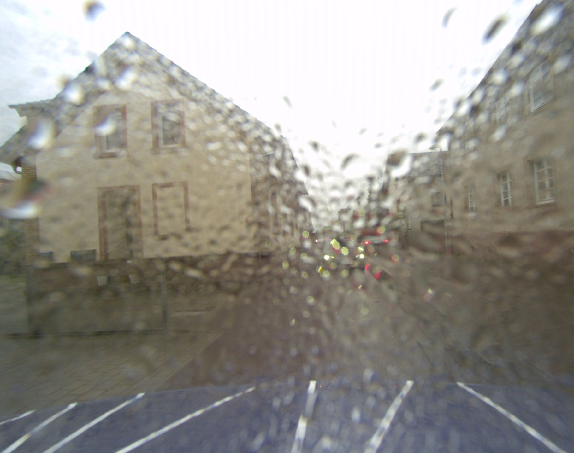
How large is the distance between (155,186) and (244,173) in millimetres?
3355

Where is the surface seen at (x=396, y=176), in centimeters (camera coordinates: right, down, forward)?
(1178, -530, 2975)

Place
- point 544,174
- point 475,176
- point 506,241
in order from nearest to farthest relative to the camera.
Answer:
point 544,174
point 506,241
point 475,176

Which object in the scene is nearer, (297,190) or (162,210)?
(162,210)

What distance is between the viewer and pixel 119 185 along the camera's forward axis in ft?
37.0

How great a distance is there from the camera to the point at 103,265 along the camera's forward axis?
11.2 metres

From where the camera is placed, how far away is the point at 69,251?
11.5 metres

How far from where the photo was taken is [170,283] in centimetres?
1017

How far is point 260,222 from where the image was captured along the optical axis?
1039 centimetres

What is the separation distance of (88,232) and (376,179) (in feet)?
101

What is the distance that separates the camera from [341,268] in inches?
450

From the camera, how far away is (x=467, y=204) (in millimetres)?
13356

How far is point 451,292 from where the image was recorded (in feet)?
23.3

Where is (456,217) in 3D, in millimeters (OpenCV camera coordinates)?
(9119, -470, 14619)

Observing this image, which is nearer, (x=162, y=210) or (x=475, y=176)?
(x=162, y=210)

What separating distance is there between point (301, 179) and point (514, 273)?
10801 millimetres

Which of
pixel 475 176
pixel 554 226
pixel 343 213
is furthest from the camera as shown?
pixel 343 213

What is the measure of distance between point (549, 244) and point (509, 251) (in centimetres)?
209

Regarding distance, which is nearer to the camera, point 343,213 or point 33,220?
point 33,220

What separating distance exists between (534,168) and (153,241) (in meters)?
13.5

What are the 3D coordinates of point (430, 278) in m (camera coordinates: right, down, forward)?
(4.97, 1.78, 9.38)

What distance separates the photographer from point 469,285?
7626 millimetres

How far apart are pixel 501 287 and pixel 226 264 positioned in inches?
337
